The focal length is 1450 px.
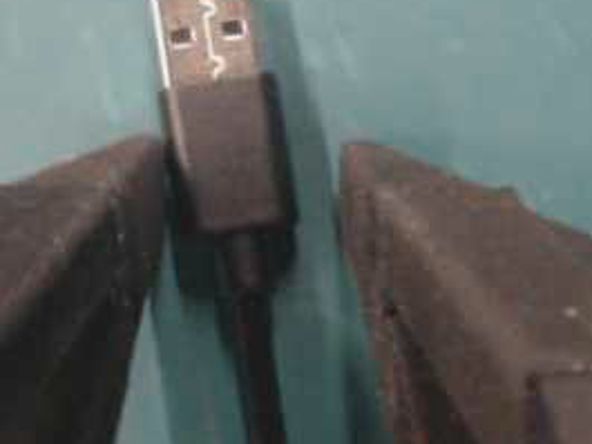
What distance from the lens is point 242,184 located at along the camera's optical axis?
0.167 metres

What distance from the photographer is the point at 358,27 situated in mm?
166

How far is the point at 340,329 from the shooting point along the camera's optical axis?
167mm

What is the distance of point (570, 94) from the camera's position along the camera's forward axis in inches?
6.38

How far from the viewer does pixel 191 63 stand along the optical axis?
0.557 ft

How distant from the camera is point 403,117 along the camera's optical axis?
163mm

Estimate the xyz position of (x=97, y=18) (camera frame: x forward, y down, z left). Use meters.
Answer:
(0.171, -0.024, 0.023)

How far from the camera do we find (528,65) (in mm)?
163

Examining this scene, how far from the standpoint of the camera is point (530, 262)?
0.347ft

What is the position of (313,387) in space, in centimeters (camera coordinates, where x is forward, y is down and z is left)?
(16.3, 1.8, -0.2)

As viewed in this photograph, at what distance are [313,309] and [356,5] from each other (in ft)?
0.116

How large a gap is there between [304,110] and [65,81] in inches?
1.12

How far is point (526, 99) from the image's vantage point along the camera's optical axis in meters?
0.163

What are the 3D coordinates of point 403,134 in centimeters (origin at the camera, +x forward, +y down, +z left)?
(16.3, -1.0, -1.2)
